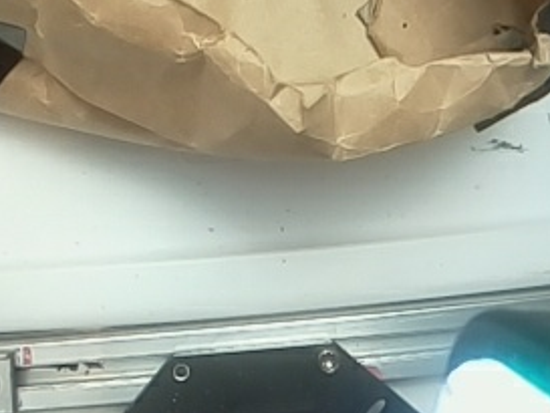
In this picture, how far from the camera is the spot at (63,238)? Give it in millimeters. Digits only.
276
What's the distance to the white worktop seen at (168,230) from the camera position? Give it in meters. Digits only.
0.282
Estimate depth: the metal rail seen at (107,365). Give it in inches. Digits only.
11.0
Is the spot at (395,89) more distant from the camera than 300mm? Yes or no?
no
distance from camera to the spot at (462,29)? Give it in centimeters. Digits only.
29.9
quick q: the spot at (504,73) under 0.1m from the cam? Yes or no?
no
